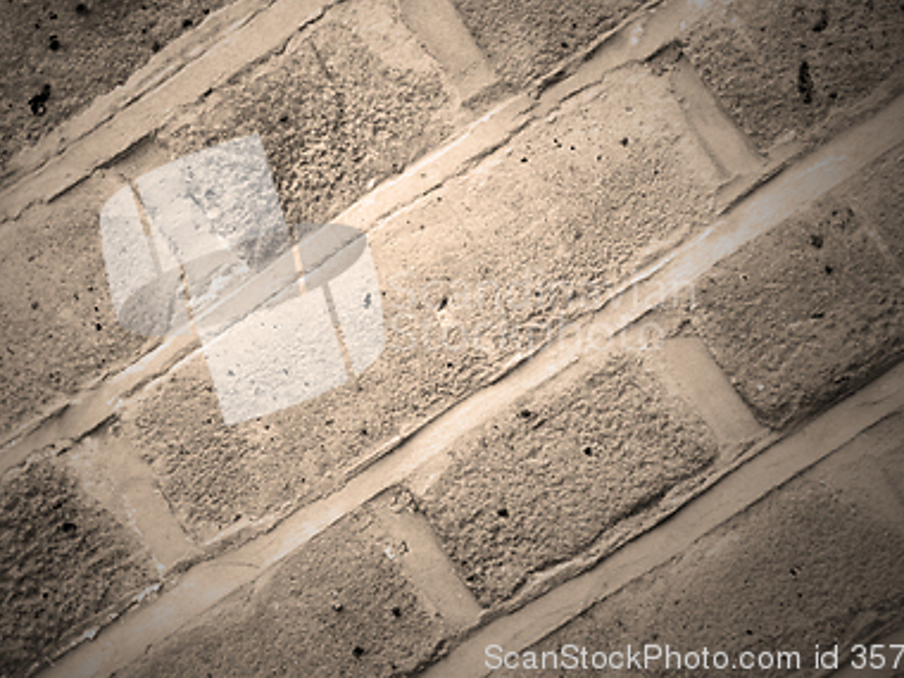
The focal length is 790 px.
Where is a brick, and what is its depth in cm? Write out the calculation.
Location: (448, 303)
Edges: (177, 507), (681, 127)
Span in pixels = √((681 − 177)² + (507 − 127)²) = 631 px
Physical span ≈ 21.5 cm
Distance from the camera = focal length × physical span ÷ span in pixels = 790 × 21.5 ÷ 631 = 26.9 cm
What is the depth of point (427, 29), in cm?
27.0
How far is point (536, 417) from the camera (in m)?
0.270
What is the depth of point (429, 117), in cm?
27.0
